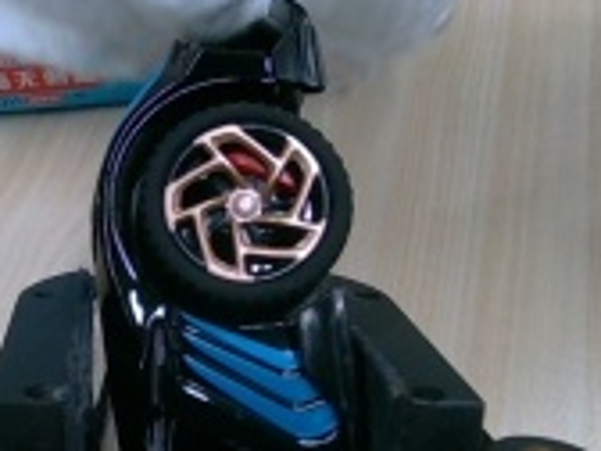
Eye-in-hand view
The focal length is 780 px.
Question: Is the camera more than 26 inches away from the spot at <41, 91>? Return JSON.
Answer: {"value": false}

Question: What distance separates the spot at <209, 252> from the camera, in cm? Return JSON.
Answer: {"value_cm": 8.8}

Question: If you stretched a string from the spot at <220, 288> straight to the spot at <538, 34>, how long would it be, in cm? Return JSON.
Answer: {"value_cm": 24.8}

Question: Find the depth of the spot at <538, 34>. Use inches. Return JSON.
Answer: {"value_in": 12.0}

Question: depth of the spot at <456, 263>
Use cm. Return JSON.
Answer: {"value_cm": 24.1}

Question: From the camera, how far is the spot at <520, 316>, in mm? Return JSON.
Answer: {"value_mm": 231}

